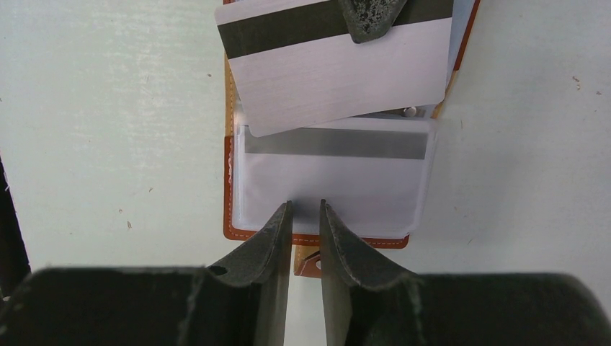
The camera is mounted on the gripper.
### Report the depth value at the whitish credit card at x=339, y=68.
The whitish credit card at x=339, y=68 has a depth from the camera of 12.5 centimeters.

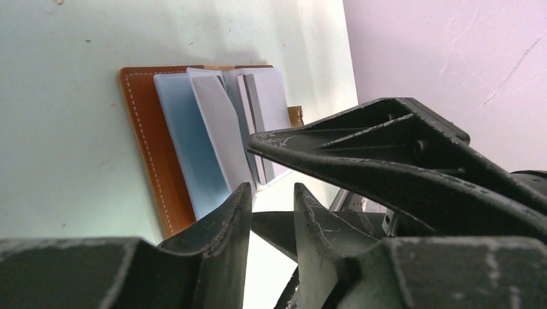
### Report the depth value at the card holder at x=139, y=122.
The card holder at x=139, y=122 has a depth from the camera of 14.3 centimeters.

